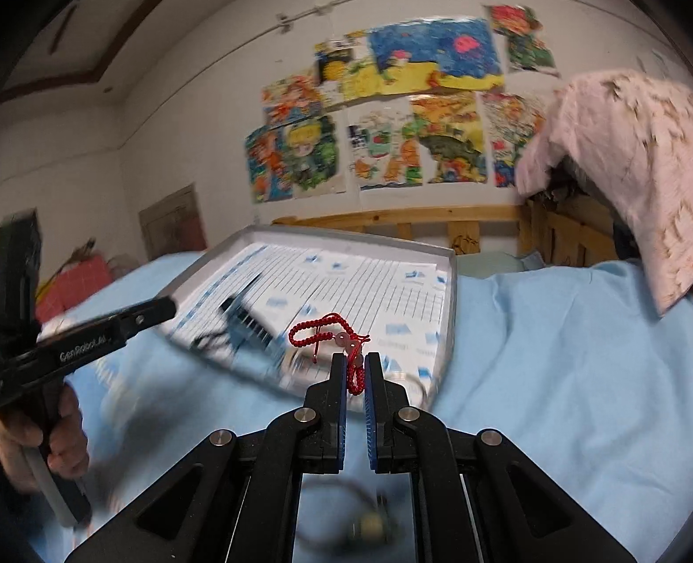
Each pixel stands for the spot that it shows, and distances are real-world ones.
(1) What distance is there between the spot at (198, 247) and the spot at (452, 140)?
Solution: approximately 1559 mm
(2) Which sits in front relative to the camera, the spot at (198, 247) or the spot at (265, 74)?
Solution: the spot at (265, 74)
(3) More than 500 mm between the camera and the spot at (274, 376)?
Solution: no
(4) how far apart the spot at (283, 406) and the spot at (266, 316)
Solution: approximately 118 mm
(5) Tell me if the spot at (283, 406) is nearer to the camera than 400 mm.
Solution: yes
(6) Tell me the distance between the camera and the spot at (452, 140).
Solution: approximately 852 mm
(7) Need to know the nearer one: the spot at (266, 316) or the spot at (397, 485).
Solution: the spot at (397, 485)
